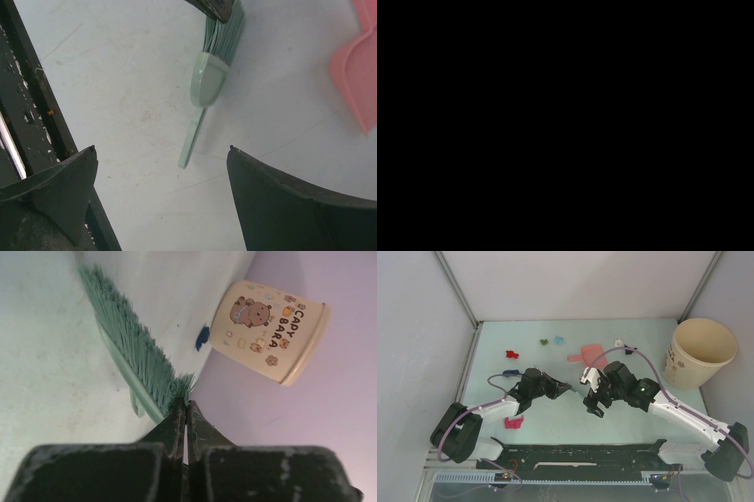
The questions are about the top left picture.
1. So is the black rail at (18, 120) left of the fingers, or right of them?
left
2. Work out how far left or right the salmon-pink dustpan at (364, 68) is from the claw. In m, please. A rough figure will do.
right by 0.28
